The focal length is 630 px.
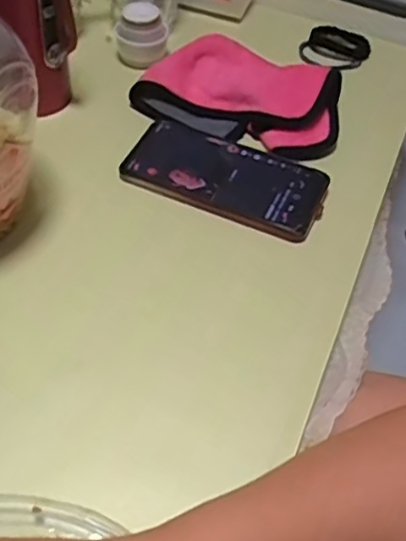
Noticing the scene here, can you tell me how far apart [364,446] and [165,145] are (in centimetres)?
30.7

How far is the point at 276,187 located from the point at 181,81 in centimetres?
16.1

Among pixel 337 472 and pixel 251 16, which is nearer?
pixel 337 472

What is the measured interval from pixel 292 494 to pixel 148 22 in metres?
0.480

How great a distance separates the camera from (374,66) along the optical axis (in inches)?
30.84

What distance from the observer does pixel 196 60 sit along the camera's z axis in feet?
2.005

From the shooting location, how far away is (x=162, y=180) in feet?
1.701

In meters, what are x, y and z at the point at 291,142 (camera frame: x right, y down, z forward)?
(0.078, -0.113, 0.554)

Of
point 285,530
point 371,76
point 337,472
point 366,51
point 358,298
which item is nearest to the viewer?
point 285,530

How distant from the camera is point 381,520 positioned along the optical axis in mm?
295

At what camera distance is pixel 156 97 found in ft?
1.910

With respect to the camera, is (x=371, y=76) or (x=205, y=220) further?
(x=371, y=76)

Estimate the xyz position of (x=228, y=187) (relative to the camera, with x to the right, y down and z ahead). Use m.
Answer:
(0.021, -0.068, 0.514)

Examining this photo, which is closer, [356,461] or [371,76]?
[356,461]

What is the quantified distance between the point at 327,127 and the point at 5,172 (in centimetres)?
28.8

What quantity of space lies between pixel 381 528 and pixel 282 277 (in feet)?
0.793

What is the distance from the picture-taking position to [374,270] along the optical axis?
1.701ft

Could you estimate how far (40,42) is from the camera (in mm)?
523

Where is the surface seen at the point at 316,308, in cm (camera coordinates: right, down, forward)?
(9.3, 3.1, 51.4)

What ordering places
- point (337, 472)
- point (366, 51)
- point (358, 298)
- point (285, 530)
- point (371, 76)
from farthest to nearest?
point (371, 76) > point (366, 51) > point (358, 298) > point (337, 472) > point (285, 530)

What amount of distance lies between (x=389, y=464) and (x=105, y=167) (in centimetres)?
33.6

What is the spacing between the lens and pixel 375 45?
736 mm

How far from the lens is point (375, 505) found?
29.5cm
